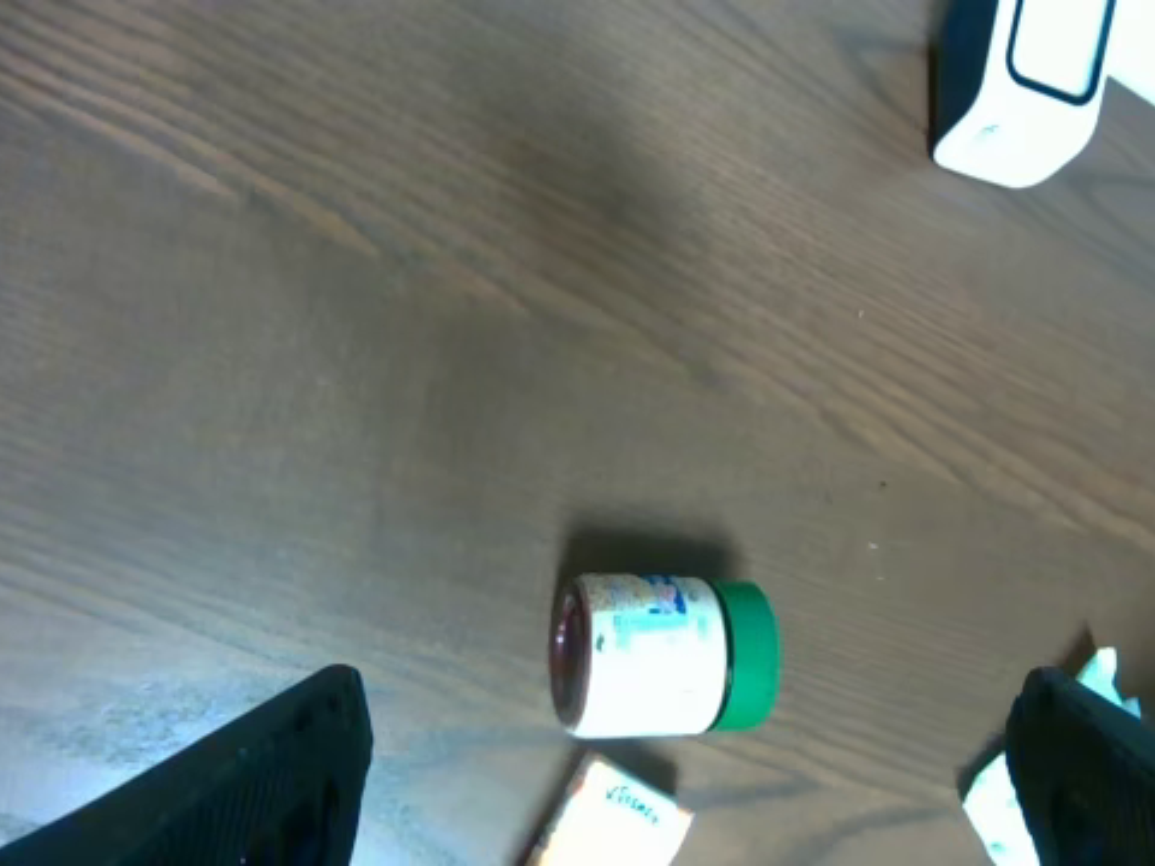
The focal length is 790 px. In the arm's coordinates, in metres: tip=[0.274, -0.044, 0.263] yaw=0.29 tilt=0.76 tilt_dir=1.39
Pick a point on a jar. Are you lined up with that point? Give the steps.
Jar: at (665, 641)
Spot straight below the gripper: (431, 625)
Error right in the picture ≈ 0.082 m
Error up in the picture ≈ -0.004 m
Picture right, in the arm's axes = (cos(yaw), sin(yaw)) = (cos(0.29), sin(0.29)) = (0.958, 0.286)
Picture up, in the arm's axes = (-sin(yaw), cos(yaw)) = (-0.286, 0.958)
Move = error right × picture right + error up × picture up = 0.082 × (0.958, 0.286) + (-0.004) × (-0.286, 0.958) = (0.080, 0.020) m
Goal = tip + move = (0.274, -0.044) + (0.080, 0.020) = (0.354, -0.024) m
Length of the move = √(0.080² + 0.020²) = 0.082 m
Lined up (within 0.02 m)? 0.082 ≥ 0.02, so no
